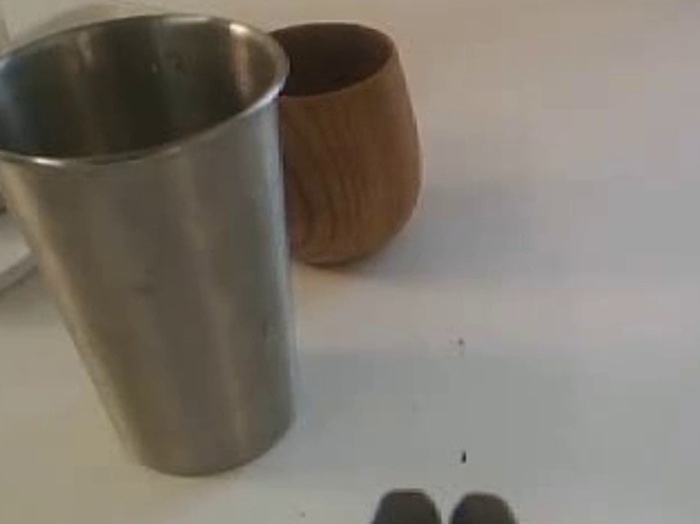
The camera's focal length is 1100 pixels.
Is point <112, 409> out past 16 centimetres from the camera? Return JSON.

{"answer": true}

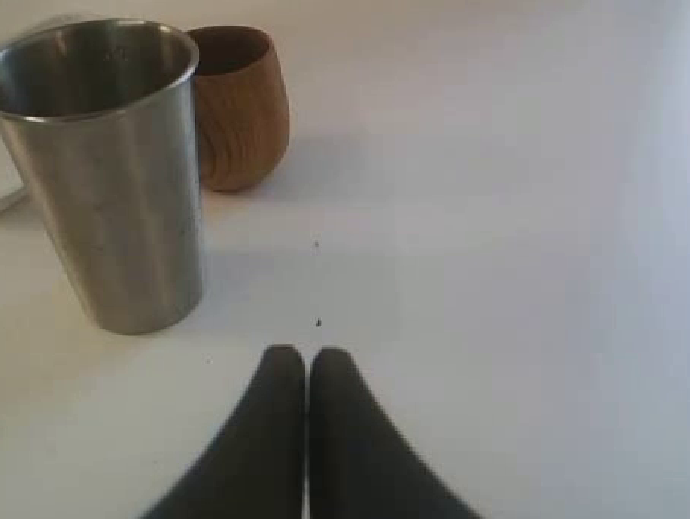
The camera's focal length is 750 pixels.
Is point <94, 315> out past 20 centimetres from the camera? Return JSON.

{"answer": true}

